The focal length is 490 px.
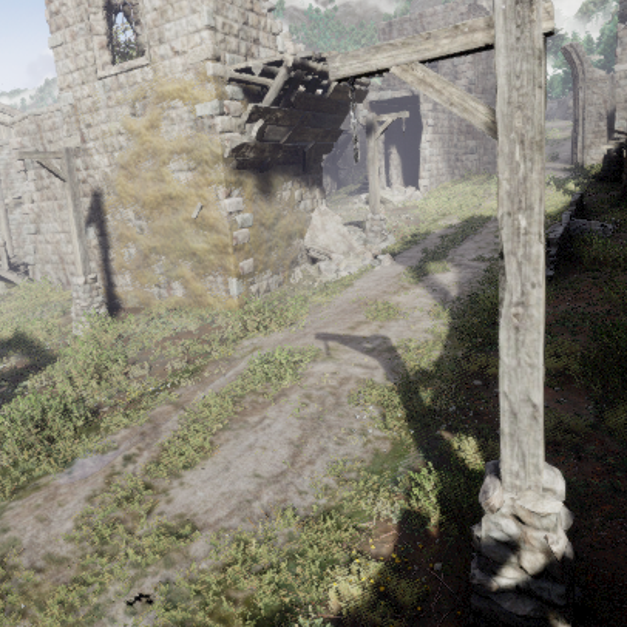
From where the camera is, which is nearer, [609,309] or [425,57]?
[425,57]

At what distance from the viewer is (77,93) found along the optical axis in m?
13.7

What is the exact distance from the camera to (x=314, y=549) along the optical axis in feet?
16.9

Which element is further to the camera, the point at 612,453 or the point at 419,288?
the point at 419,288

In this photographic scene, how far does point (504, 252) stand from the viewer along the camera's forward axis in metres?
3.70

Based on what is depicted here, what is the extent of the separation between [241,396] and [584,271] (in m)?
9.89

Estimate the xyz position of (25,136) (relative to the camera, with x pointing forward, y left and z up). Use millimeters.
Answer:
(17216, 10987, 6747)

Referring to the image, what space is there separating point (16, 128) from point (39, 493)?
16.5m

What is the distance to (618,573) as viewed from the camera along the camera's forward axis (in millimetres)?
4987

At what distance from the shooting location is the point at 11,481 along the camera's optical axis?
6.71 meters

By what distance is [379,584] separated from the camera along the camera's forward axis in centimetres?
469

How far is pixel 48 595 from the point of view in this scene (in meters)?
4.81

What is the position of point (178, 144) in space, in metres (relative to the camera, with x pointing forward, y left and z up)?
(12.60, 3.64, 4.56)

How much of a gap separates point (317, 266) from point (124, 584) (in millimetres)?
12770

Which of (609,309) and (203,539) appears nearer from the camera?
(203,539)

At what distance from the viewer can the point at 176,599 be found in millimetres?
4681

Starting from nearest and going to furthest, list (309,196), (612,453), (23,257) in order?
(612,453) → (309,196) → (23,257)

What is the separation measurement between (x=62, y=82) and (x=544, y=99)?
49.5 feet

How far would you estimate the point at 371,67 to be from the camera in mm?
3754

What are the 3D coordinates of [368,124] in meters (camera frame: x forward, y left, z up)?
(17.45, -1.91, 6.80)

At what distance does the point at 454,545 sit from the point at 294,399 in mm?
3499

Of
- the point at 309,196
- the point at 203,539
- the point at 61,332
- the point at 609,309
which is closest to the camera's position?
the point at 203,539

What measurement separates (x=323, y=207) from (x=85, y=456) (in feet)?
40.2
